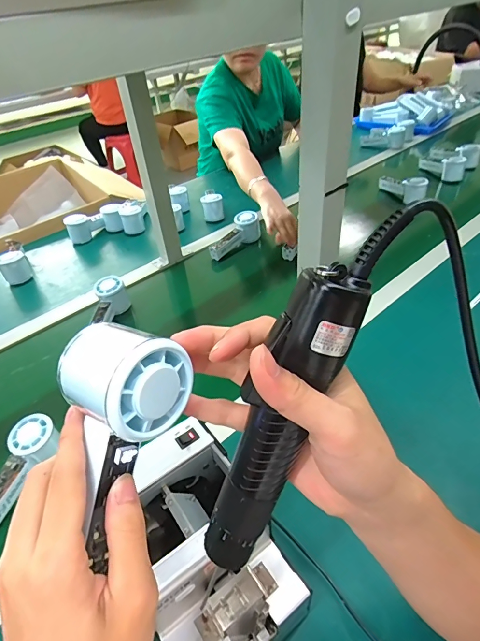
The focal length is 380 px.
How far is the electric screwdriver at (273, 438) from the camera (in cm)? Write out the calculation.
Opposite edges: (345, 267), (208, 558)
Physical span across the line of sight: about 18.3 cm
Span in pixels = sqrt((345 - 208)^2 + (558 - 267)^2) = 322 px
Distance = focal length * physical span / span in pixels = 380 * 18.3 / 322 = 21.6 cm
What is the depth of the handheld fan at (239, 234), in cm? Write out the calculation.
Opposite edges: (208, 247), (259, 221)
Physical span across the line of sight: about 13.7 cm
Span in pixels = sqrt((259 - 208)^2 + (247 - 221)^2) = 57 px
Distance = focal length * physical span / span in pixels = 380 * 13.7 / 57 = 91.3 cm
